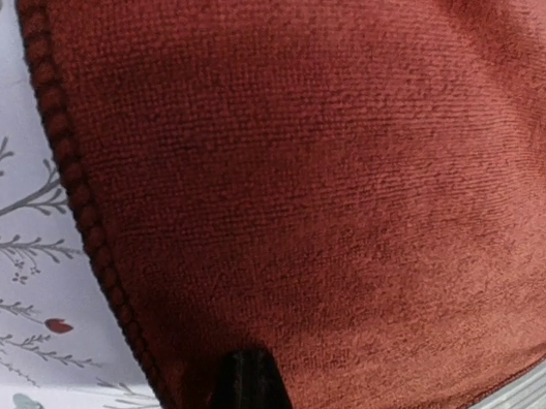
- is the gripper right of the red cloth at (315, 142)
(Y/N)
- N.
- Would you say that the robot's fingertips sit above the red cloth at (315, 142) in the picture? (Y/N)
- N.
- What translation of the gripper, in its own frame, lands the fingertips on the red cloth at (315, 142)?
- Right by 14 mm, then up by 65 mm, then forward by 5 mm.
